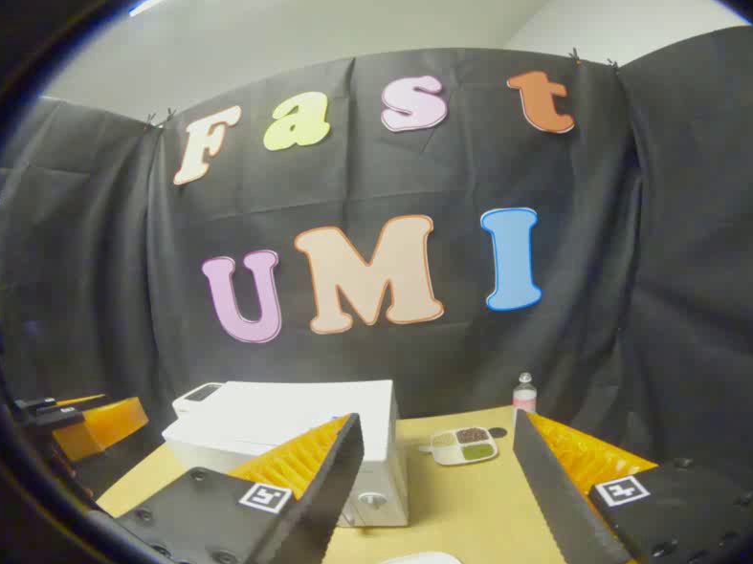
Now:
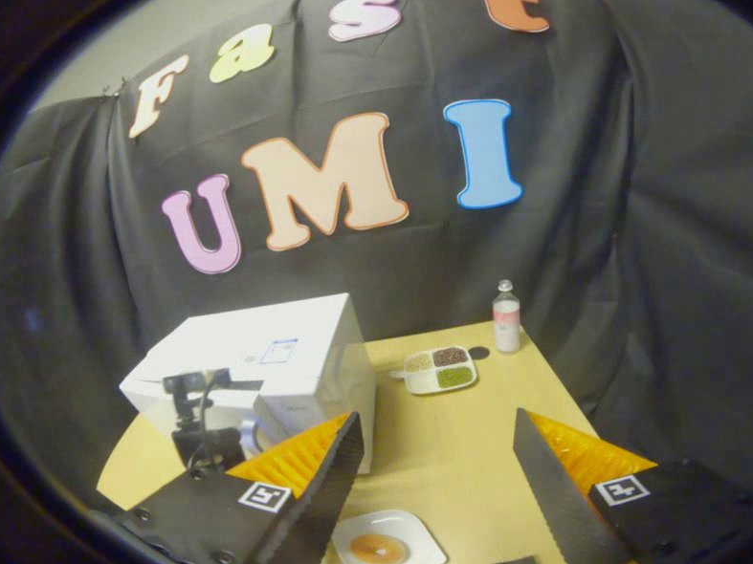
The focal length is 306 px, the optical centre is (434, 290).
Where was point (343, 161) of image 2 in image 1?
[390, 259]
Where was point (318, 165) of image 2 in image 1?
[366, 260]
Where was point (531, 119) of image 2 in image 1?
[553, 224]
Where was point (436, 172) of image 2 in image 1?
[470, 275]
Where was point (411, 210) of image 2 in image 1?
[446, 310]
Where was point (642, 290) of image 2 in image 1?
[642, 373]
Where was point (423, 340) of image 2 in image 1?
[448, 421]
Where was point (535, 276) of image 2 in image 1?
[549, 369]
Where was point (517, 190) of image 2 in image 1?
[537, 294]
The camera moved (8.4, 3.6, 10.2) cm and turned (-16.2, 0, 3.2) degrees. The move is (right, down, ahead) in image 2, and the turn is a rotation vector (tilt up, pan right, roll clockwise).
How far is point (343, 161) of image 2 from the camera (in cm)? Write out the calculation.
In image 1: (390, 259)
Lens distortion: too large to triangulate
Estimated depth ≈ 63.1 cm
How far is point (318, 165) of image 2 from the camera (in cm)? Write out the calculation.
In image 1: (366, 260)
Lens distortion: too large to triangulate
Estimated depth ≈ 62.9 cm
